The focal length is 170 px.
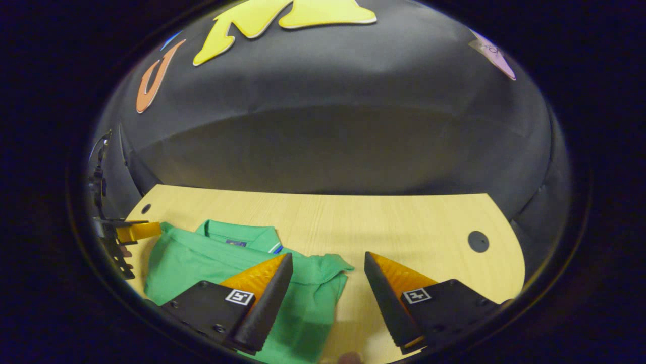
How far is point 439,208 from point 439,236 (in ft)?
0.251

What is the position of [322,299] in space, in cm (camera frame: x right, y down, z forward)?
(-0.2, 13.6, 13.4)

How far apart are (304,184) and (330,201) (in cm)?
6.4

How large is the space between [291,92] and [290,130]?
0.226ft

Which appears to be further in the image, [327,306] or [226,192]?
[226,192]

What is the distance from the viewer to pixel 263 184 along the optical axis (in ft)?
1.057

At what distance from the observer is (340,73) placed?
174 millimetres

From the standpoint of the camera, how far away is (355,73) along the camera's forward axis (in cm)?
17.2

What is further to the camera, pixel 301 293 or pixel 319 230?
pixel 319 230

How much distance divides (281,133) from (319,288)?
0.254 metres

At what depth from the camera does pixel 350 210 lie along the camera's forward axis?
268mm

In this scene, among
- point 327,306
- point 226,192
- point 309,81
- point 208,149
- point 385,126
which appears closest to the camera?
point 327,306

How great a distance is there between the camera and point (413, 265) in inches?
6.44

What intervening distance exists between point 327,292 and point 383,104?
28.4 cm

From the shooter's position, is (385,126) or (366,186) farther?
(366,186)

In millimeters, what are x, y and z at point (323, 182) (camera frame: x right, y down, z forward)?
(-2, -9, 305)

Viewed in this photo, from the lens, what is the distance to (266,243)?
20.5 centimetres

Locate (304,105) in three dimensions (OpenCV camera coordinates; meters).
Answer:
(-0.029, -0.134, 0.212)

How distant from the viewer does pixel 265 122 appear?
0.760ft

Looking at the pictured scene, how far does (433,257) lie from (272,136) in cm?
32.4

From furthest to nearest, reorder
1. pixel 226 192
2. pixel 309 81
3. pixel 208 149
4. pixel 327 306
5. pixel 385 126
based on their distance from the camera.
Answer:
pixel 226 192
pixel 208 149
pixel 385 126
pixel 309 81
pixel 327 306

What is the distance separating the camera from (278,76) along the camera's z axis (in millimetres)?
181

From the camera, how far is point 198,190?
0.352 metres
